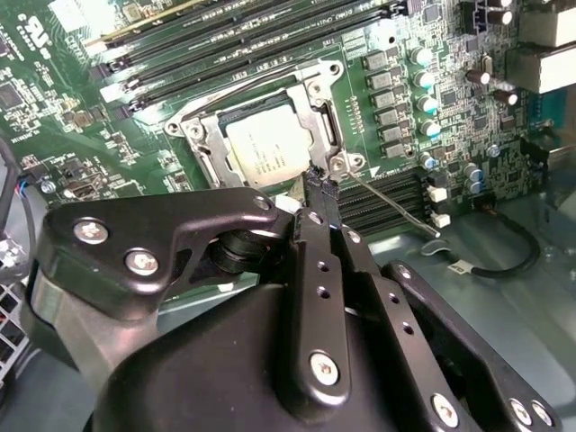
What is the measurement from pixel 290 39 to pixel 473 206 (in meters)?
0.161

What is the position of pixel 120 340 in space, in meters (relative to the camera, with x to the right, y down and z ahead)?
(-0.031, 0.023, 0.065)

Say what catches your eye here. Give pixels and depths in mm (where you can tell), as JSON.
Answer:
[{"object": "black cable", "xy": [537, 249]}, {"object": "cpu cover", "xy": [321, 113], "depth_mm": 199}, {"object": "thin wire locking lever", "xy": [397, 209]}]

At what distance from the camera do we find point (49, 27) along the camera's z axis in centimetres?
17.1

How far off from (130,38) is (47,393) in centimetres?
22.8

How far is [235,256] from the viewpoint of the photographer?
0.108 meters

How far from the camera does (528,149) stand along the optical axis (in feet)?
0.691

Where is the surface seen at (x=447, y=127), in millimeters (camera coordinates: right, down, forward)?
(95, -51, 209)

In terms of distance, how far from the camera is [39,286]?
70mm

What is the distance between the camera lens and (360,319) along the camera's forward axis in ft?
0.307

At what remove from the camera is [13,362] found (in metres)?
0.235

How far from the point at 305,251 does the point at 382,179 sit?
140mm

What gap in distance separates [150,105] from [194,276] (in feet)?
0.422

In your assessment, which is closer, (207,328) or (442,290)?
(207,328)

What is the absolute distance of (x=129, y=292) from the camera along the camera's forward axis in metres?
0.065

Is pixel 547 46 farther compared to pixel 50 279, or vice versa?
pixel 547 46

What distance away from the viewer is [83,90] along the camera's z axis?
0.187 metres

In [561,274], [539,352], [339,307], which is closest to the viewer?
[339,307]
